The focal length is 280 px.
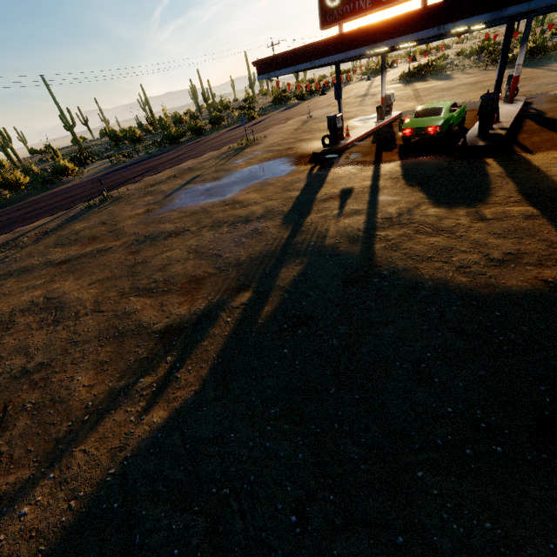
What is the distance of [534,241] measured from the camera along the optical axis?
589 centimetres

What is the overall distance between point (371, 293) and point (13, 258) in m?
14.1

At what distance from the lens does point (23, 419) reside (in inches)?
193

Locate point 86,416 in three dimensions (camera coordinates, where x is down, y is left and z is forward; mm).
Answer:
(2331, 3243, 4707)

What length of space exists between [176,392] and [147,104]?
206ft

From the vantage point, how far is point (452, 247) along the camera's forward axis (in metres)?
6.39

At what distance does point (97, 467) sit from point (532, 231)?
930 centimetres

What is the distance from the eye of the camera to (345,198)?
9.82m

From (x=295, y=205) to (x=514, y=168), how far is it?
7.22 metres

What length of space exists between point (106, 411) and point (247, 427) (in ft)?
8.45

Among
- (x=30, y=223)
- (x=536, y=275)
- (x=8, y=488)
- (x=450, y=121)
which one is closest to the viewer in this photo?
(x=8, y=488)

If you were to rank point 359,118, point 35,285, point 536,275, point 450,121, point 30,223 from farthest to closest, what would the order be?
point 359,118, point 30,223, point 450,121, point 35,285, point 536,275

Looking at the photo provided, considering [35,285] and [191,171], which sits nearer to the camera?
[35,285]

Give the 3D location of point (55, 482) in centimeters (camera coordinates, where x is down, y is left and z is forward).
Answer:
(287, 314, 392)

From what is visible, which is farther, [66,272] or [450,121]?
[450,121]

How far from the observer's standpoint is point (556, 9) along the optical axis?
1535 centimetres

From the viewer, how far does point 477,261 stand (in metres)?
5.84

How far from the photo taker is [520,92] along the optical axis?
1941cm

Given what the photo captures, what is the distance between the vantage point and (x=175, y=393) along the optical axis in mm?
4715

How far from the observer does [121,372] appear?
5.35m

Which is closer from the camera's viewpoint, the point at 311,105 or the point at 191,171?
the point at 191,171

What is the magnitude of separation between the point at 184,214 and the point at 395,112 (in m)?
19.2

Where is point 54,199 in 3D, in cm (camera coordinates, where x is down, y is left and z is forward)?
(-536, 1526, 1897)
